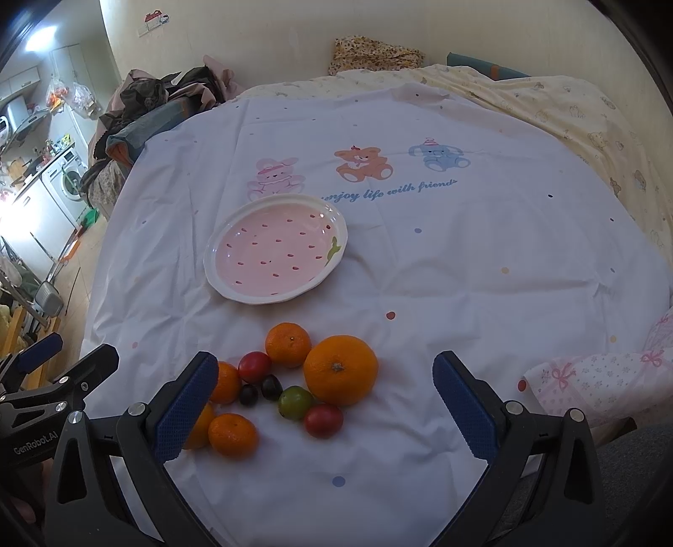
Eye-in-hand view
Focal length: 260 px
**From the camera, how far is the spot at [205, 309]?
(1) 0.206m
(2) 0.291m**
2

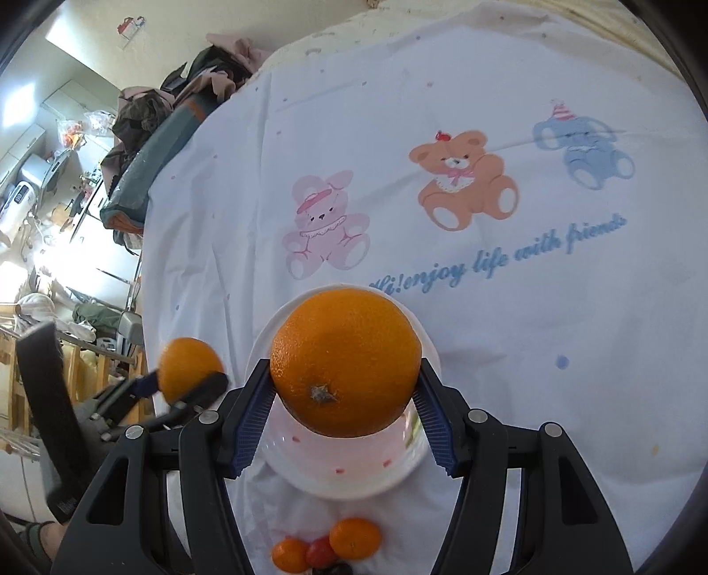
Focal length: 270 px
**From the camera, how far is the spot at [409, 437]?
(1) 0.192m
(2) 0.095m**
1

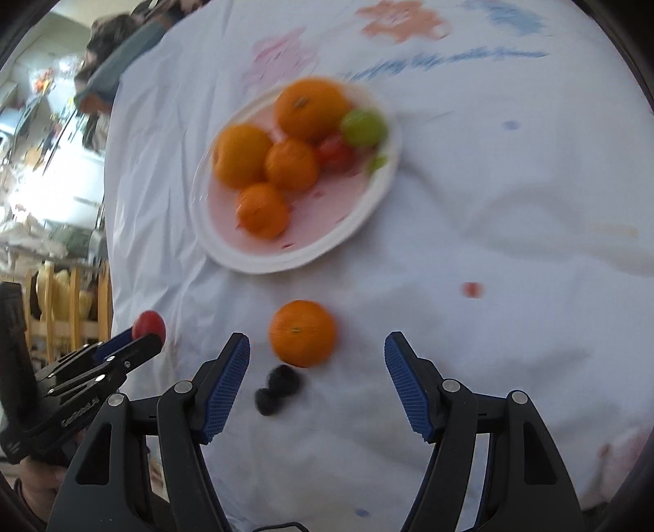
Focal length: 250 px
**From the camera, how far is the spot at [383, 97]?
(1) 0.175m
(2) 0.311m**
1

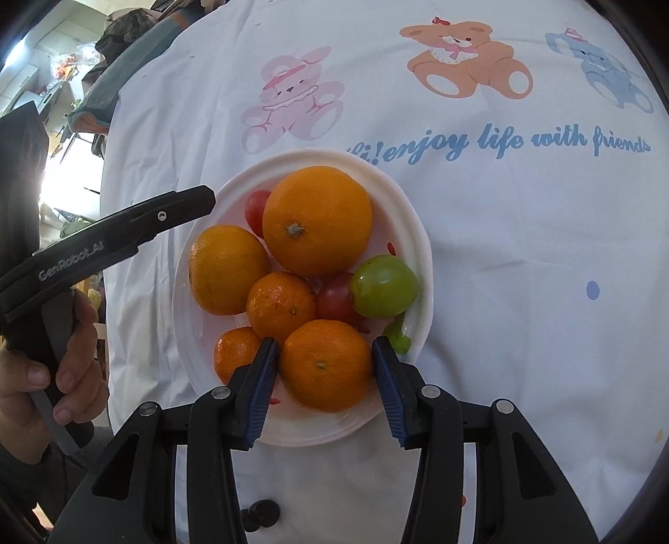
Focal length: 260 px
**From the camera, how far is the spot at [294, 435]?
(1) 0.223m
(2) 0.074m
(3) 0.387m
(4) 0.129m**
4

